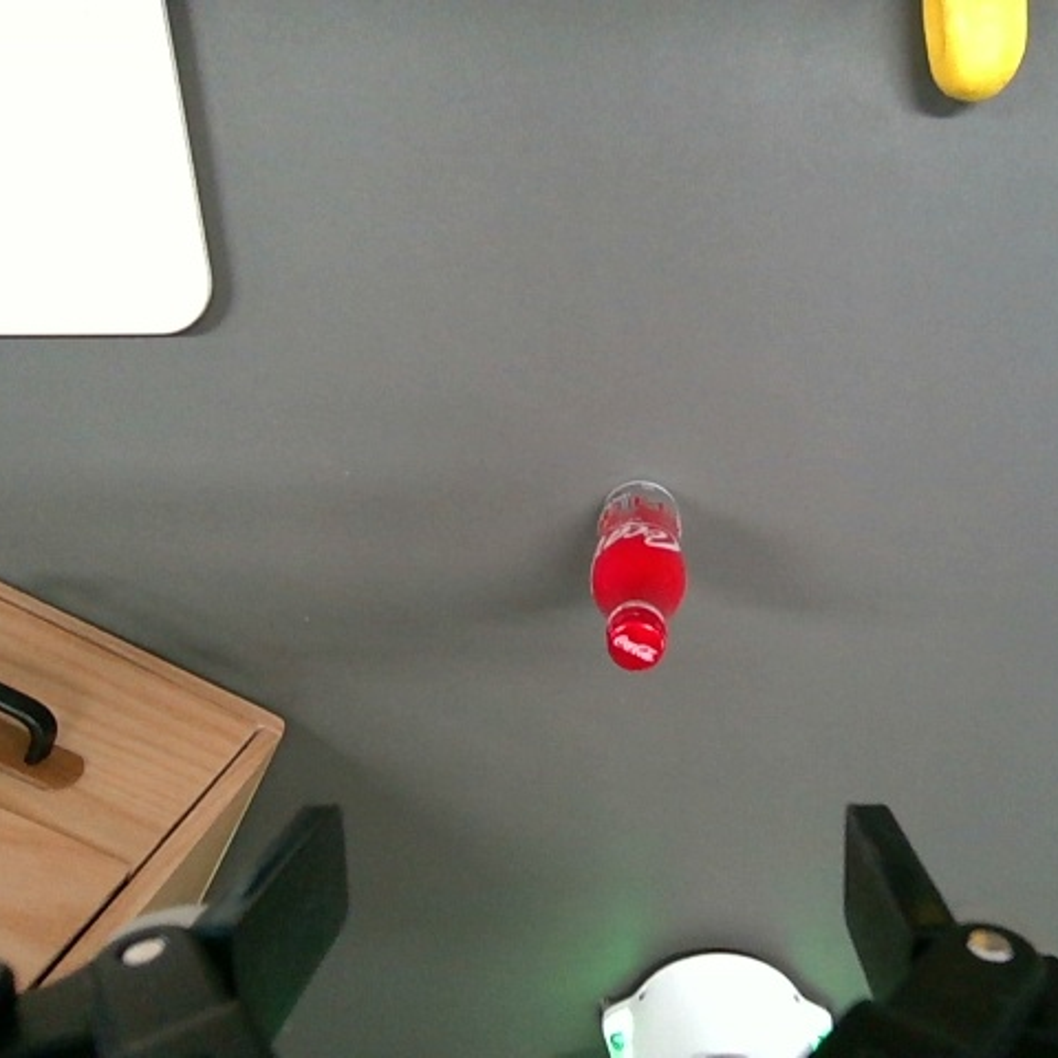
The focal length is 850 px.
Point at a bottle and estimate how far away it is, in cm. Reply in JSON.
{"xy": [640, 571], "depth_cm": 42.0}
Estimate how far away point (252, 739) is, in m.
0.58
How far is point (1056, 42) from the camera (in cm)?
47.0
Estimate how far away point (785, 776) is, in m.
0.62
